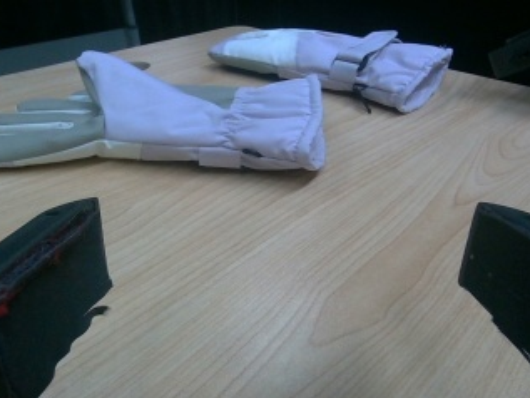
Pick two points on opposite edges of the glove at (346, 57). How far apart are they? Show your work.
Actual size ≈ 20.4 cm
Edge pixels: (251, 32), (438, 82)
Size in pixels = sqrt((438 - 251)^2 + (82 - 32)^2) = 194 px
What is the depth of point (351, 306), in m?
0.15
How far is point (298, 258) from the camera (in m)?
0.18
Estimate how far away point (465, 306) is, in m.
0.15
